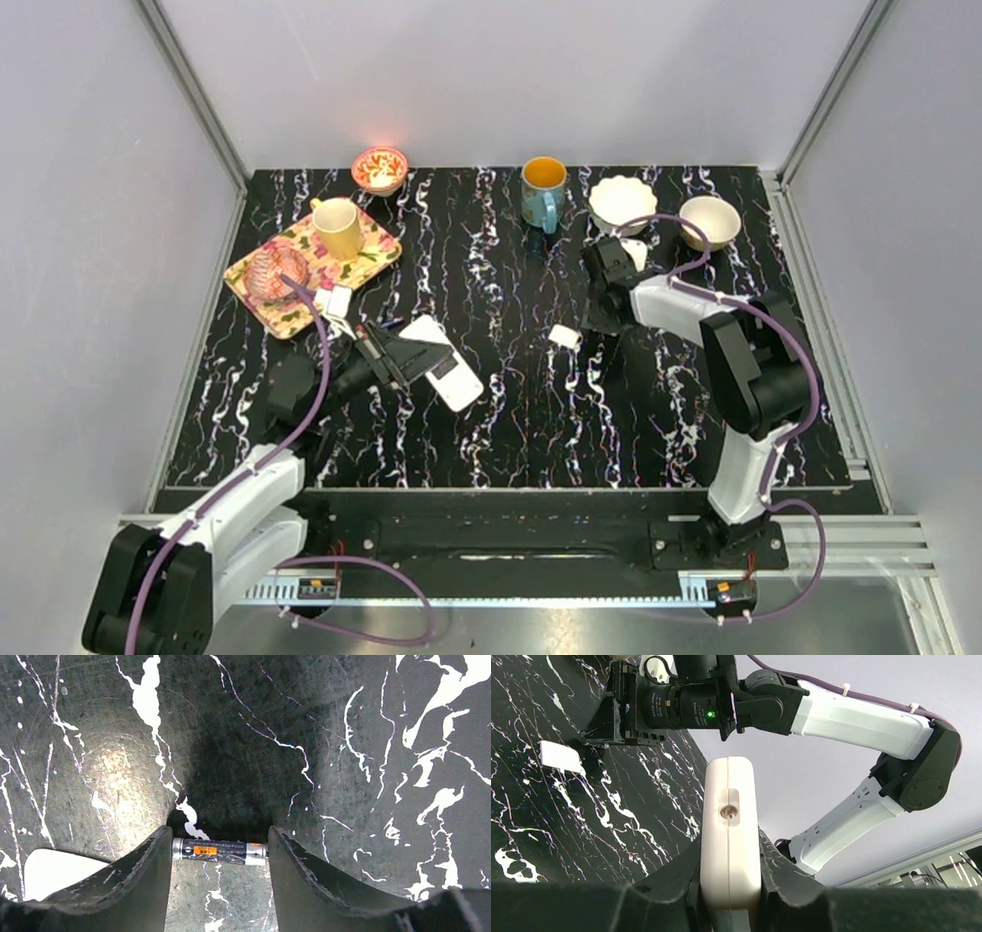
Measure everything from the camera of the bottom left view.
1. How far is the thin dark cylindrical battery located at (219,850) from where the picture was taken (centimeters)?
14.7 centimetres
